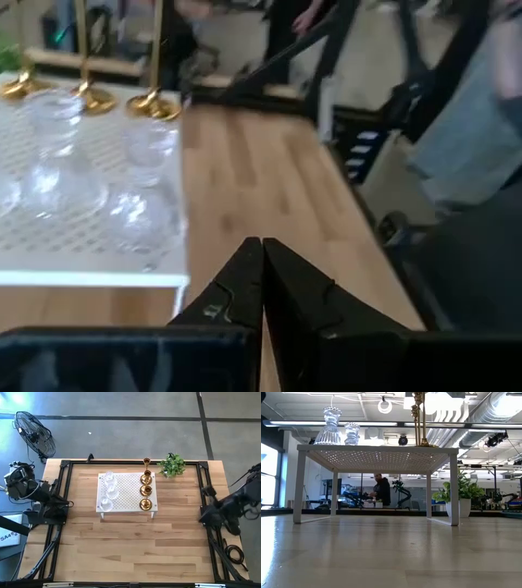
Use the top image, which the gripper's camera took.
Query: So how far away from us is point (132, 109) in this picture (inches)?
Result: 17.0
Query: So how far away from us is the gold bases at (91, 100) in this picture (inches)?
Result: 16.2
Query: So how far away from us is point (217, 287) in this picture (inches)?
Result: 2.9
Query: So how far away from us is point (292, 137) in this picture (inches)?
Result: 31.4
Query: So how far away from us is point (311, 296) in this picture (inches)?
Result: 2.8
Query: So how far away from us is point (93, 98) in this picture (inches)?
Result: 16.4
